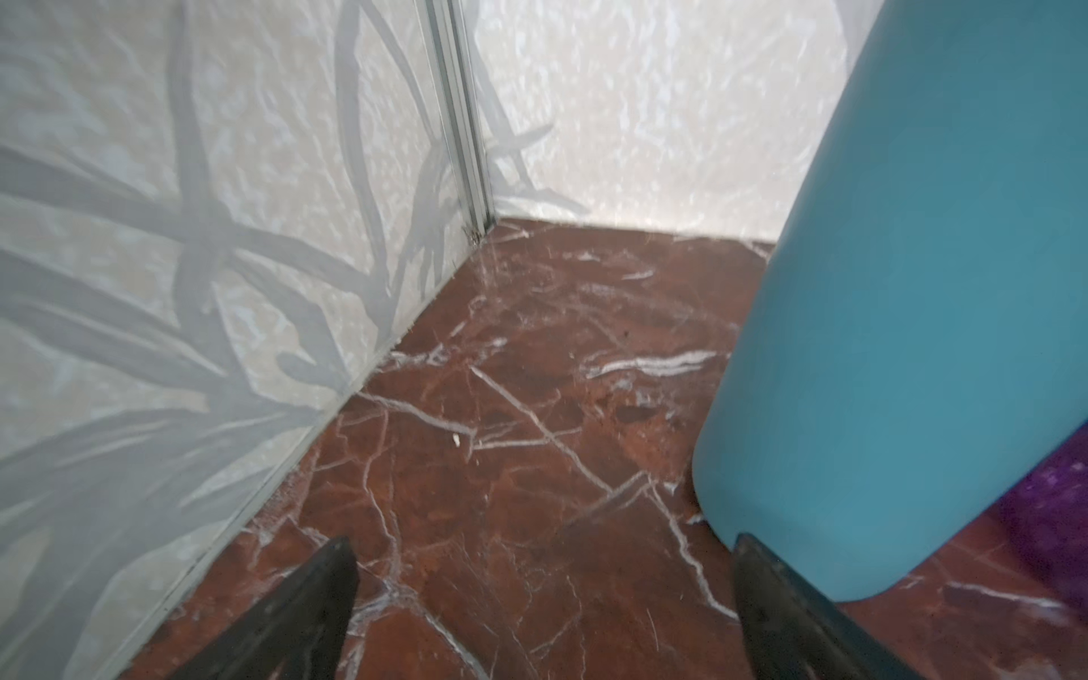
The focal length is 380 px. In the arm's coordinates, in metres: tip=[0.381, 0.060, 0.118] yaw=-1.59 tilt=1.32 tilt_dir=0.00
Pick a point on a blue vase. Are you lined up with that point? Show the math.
Blue vase: pixel (913, 295)
Where the gripper would land if lowered vertically: (559, 668)
Offset right in the image ≈ 0.094 m
Offset up in the image ≈ 0.038 m
Image right, in the arm's axes = (cos(yaw), sin(yaw)) = (cos(-1.59), sin(-1.59)) = (-0.019, -1.000)
Image up, in the arm's axes = (-sin(yaw), cos(yaw)) = (1.000, -0.019)
Move = offset right × image right + offset up × image up = 0.094 × (-0.019, -1.000) + 0.038 × (1.000, -0.019) = (0.036, -0.095) m
Goal = tip + move = (0.381, 0.060) + (0.036, -0.095) = (0.417, -0.035) m
Length of the move = √(0.036² + (-0.095)²) = 0.102 m
Lined up (within 0.02 m)? 0.102 ≥ 0.02, so no
